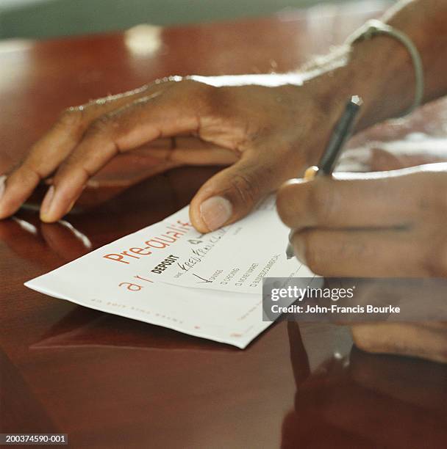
Query: distance camera the white paper form seen at 162,299
No need to be exact.
Result: ~21 inches
